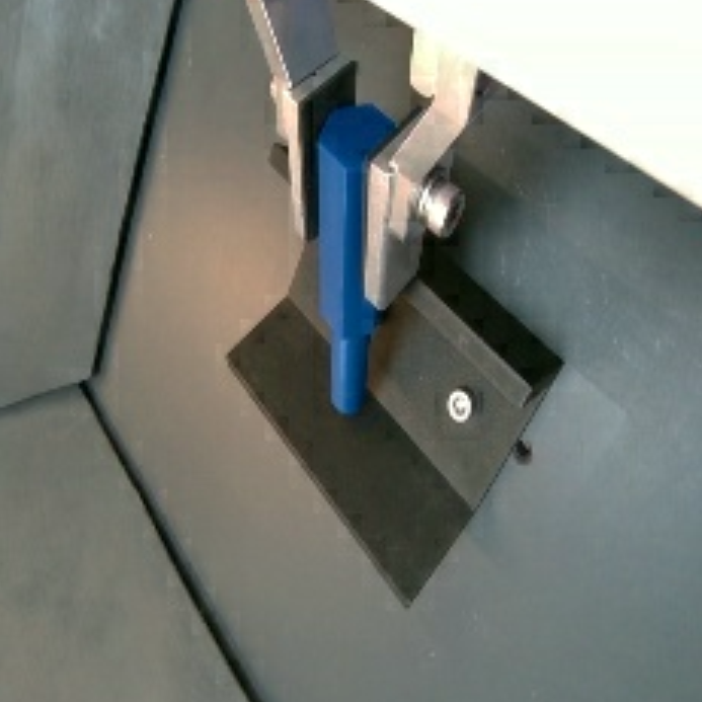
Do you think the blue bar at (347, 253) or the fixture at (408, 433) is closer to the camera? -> the blue bar
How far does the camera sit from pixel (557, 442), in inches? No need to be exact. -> roughly 7 inches
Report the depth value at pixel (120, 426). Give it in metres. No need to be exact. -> roughly 0.36 metres
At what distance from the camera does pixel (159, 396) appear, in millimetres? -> roughly 328 millimetres
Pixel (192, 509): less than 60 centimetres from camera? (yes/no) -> yes
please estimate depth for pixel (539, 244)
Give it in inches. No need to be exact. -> roughly 7 inches
